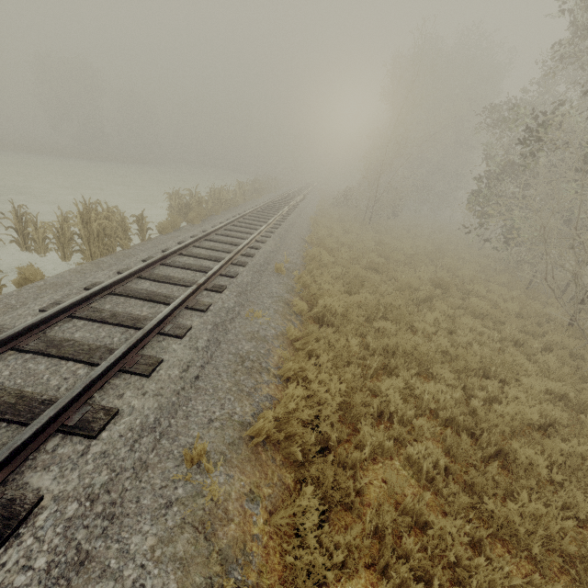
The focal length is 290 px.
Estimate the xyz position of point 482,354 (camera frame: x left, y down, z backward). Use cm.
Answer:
(-434, 138, -677)

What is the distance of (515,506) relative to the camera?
327 cm

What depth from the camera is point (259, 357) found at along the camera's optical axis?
16.5 feet

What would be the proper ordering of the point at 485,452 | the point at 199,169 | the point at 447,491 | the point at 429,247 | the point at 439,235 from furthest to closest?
the point at 199,169, the point at 439,235, the point at 429,247, the point at 485,452, the point at 447,491

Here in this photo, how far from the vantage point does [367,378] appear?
18.5 feet

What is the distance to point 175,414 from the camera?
12.1ft

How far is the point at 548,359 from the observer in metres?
6.37

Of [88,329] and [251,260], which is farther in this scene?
[251,260]

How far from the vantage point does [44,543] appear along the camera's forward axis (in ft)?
7.45

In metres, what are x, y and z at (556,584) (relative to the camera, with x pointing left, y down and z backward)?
(-2.66, 2.95, -2.98)

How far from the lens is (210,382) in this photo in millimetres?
4293

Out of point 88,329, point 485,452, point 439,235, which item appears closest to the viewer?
point 485,452

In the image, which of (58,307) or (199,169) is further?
(199,169)

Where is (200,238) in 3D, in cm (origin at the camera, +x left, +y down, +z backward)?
(320, -191, -1008)

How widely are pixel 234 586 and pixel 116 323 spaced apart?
13.1ft

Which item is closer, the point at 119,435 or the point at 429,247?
the point at 119,435

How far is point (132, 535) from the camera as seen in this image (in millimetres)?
2506

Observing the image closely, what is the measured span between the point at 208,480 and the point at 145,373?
5.54ft

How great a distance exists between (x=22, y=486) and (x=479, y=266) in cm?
1654

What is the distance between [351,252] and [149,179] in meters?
28.3

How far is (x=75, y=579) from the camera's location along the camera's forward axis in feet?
7.25
